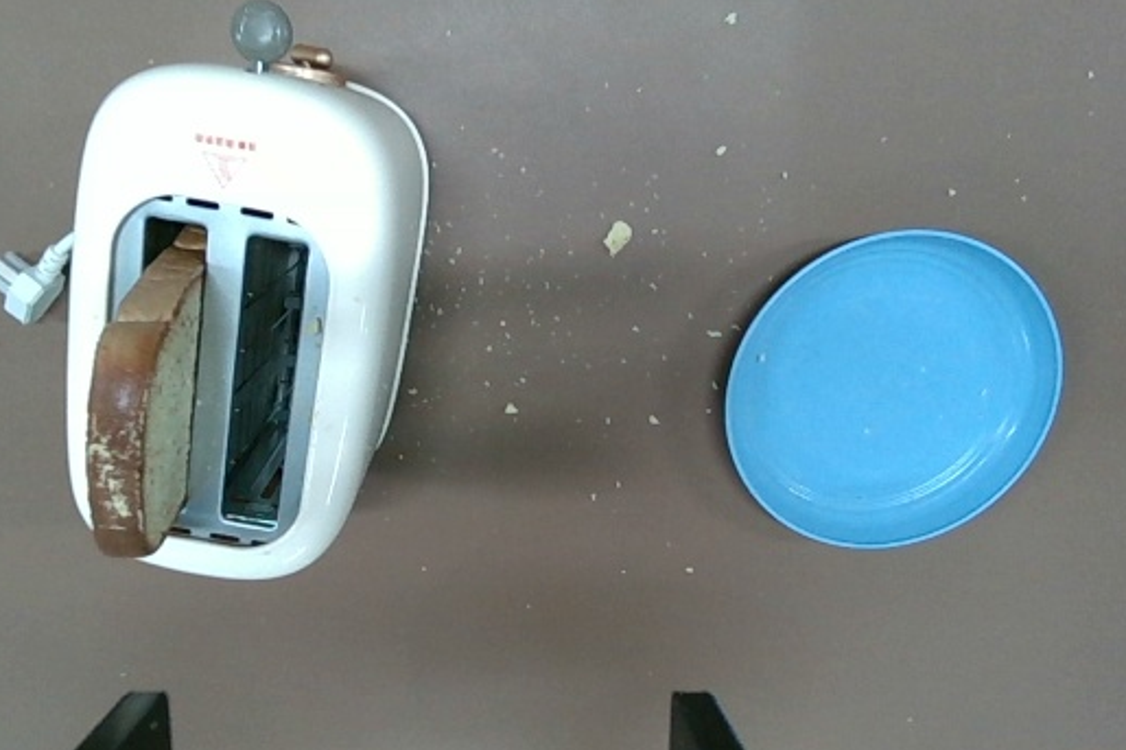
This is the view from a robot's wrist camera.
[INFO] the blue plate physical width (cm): 20.0
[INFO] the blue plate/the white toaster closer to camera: white toaster
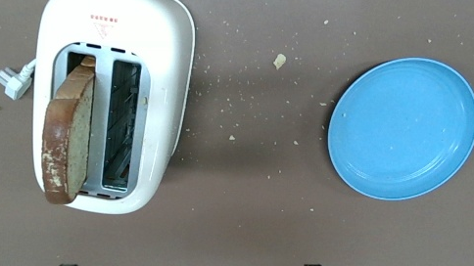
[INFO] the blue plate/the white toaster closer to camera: white toaster
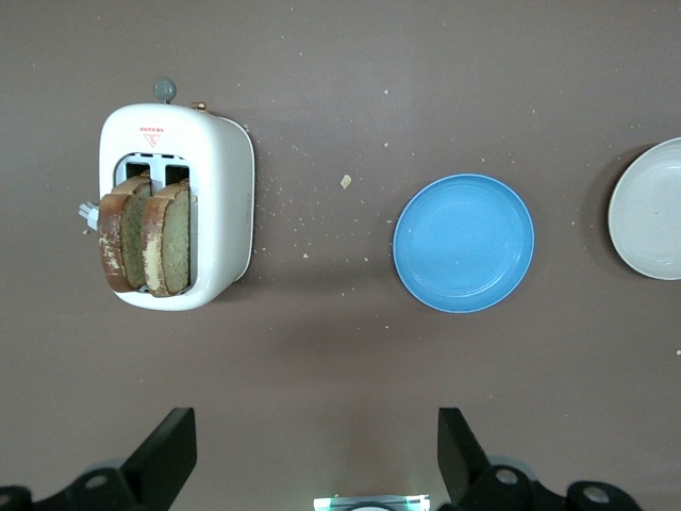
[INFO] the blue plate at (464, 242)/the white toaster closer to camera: white toaster
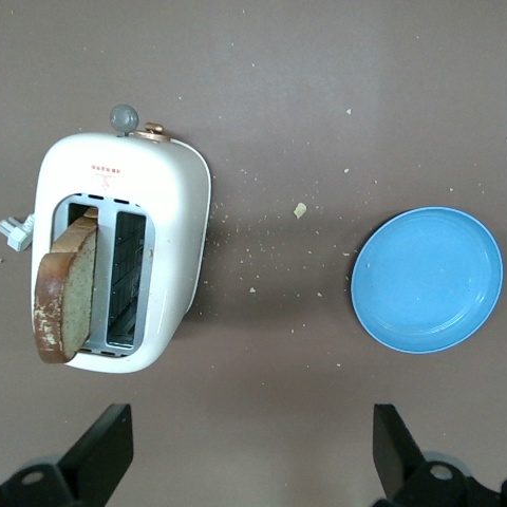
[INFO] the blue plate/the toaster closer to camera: toaster
